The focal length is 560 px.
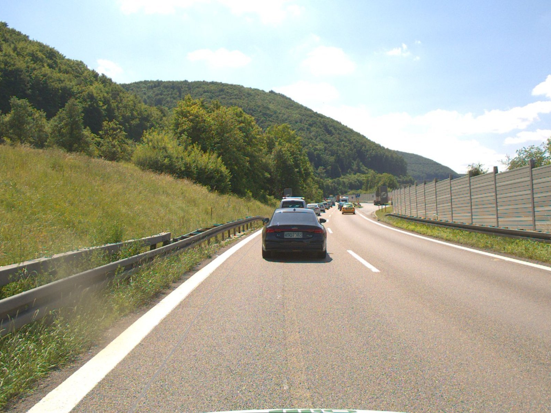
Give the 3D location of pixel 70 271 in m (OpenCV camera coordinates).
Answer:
(-2.80, 0.84, 7.62)

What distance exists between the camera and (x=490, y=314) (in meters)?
8.06

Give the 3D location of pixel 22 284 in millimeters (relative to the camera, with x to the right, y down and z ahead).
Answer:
(-2550, 745, 5643)

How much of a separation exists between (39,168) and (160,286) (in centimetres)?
1435

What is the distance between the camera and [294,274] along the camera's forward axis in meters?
12.5

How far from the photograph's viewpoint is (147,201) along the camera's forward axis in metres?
29.7

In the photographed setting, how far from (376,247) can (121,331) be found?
14866mm

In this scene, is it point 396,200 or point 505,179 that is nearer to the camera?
point 505,179

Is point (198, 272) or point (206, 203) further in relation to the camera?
point (206, 203)

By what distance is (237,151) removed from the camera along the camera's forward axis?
3024 inches

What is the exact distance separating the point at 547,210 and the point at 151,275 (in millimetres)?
16486

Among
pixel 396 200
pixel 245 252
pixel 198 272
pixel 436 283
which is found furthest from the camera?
pixel 396 200

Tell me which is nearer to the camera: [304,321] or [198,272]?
[304,321]

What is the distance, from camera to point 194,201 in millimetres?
41169

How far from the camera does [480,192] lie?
27.8m

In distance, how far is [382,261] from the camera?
15.3 metres

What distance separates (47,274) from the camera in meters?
6.23

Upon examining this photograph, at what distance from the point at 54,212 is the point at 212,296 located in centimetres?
1035

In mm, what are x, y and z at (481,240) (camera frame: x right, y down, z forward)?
(7682, 1189, 20675)

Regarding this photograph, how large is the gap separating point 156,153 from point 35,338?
57.4 m

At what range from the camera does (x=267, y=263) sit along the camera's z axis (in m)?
14.6

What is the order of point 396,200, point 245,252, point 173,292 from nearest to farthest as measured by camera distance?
point 173,292
point 245,252
point 396,200

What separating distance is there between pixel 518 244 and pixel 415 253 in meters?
3.24
